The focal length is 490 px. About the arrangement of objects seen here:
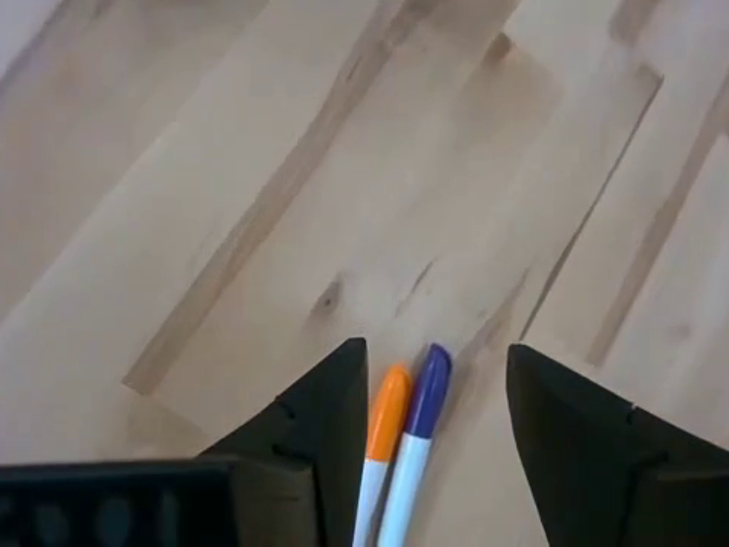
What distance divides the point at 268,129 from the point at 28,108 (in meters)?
0.086

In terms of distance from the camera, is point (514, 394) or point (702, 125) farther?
point (702, 125)

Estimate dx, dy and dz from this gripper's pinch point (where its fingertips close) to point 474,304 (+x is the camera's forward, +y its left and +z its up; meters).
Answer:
(0.110, -0.032, 0.006)

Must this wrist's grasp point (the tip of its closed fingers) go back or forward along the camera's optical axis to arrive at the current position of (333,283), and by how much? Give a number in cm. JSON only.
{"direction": "forward", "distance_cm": 9.8}

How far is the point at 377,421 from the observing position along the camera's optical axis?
195 mm

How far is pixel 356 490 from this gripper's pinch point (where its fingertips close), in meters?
0.033

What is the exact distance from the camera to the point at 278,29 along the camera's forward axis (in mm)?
211

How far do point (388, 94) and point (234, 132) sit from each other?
2.70 inches

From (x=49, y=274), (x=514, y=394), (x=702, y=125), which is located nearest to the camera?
(x=514, y=394)

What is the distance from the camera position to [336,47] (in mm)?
216

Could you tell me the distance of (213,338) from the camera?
195mm

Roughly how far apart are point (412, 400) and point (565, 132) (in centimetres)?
15.0

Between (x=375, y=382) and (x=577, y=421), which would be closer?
(x=577, y=421)

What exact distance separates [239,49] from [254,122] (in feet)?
0.102

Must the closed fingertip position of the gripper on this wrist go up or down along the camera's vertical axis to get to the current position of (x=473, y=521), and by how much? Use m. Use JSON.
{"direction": "down", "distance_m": 0.088}

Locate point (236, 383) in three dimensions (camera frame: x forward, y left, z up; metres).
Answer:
(0.195, 0.050, -0.043)

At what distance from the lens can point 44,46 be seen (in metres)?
0.192

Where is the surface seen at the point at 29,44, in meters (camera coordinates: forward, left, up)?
(0.191, 0.124, 0.085)

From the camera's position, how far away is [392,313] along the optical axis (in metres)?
0.210

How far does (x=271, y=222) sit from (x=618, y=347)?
174 millimetres

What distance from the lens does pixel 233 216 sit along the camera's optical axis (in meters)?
0.200

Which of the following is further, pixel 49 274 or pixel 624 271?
pixel 624 271

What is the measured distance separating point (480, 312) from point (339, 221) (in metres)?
0.075

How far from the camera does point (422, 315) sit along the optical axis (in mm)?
213

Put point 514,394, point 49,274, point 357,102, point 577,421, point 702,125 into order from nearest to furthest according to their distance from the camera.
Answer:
point 577,421 < point 514,394 < point 49,274 < point 357,102 < point 702,125

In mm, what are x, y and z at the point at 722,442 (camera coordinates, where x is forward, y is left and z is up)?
(240, -186, -88)

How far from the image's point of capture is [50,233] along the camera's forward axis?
0.612ft
